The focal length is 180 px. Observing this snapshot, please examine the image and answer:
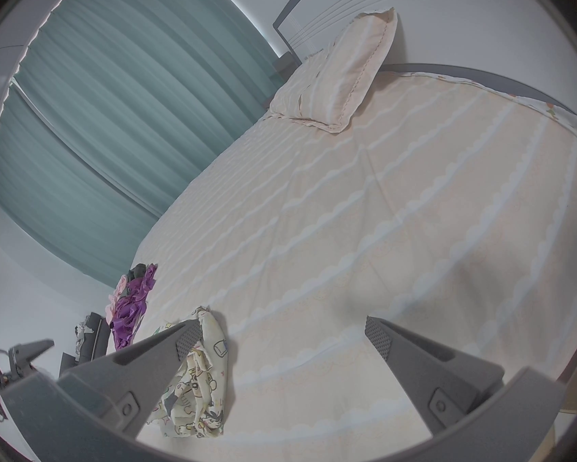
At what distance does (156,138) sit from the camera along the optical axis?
1099mm

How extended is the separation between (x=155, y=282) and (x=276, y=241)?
574 mm

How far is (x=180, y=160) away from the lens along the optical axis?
1280 mm

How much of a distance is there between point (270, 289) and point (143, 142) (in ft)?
5.333

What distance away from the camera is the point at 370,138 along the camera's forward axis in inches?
11.86

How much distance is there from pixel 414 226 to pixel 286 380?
0.226m

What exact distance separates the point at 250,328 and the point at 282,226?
0.171 meters

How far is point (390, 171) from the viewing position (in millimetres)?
237

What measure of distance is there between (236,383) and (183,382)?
0.239 feet

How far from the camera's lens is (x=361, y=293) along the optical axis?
0.175 m

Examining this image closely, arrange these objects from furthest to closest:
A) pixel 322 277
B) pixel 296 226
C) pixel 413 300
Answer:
1. pixel 296 226
2. pixel 322 277
3. pixel 413 300

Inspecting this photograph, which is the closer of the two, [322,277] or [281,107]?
[322,277]

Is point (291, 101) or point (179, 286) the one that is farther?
point (291, 101)

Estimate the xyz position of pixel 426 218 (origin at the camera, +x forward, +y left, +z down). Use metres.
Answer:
(0.173, -0.160, -0.015)

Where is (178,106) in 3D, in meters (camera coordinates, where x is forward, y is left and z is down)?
(1.028, 0.828, -0.959)

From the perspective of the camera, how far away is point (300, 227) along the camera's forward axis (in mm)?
278

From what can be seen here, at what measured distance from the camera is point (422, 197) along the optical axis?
18.9 cm

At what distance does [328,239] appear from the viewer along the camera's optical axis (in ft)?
0.777

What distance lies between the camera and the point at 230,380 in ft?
0.616

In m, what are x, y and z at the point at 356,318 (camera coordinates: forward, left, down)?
(0.163, -0.070, 0.089)

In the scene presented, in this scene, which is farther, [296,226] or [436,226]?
[296,226]

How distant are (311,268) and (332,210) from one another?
0.308 ft

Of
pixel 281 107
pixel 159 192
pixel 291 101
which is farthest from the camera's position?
pixel 159 192
